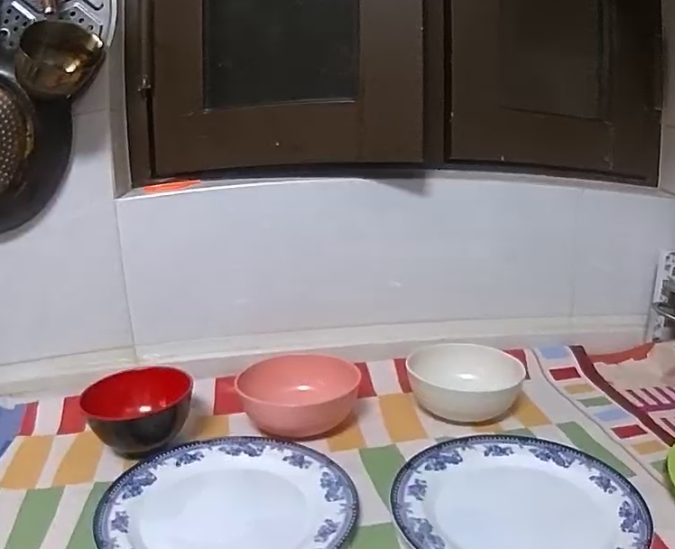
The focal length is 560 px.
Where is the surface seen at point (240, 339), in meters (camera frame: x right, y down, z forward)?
(-0.120, 0.078, 0.678)

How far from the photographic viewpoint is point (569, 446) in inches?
18.86

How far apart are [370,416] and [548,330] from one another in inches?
11.93

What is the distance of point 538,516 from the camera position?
40.0 centimetres

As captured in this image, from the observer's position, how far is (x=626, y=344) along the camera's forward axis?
74.0cm

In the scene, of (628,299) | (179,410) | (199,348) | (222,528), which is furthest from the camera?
(628,299)

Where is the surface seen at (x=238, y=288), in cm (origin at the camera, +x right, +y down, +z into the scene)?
(-11.8, 1.5, 66.3)

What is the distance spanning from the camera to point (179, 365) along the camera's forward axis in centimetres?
66.0

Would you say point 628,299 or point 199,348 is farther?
point 628,299

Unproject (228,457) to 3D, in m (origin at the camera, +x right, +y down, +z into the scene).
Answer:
(-0.104, 0.168, 0.495)

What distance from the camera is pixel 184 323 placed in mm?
664

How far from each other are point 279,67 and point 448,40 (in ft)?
0.74

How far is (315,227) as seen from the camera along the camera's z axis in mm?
660

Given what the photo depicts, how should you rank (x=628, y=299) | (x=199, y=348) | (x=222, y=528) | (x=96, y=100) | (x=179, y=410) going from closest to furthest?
1. (x=222, y=528)
2. (x=179, y=410)
3. (x=96, y=100)
4. (x=199, y=348)
5. (x=628, y=299)

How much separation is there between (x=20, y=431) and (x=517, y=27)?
81.9cm

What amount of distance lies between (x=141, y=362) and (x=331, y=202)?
0.30 meters

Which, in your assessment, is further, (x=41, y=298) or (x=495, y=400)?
(x=41, y=298)

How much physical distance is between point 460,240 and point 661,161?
0.39m

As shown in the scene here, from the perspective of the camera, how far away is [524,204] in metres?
0.69

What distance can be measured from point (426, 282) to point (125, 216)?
37.4 cm

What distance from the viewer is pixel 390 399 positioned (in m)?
0.62

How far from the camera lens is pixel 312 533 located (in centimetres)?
38.3

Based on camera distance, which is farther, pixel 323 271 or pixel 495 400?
pixel 323 271
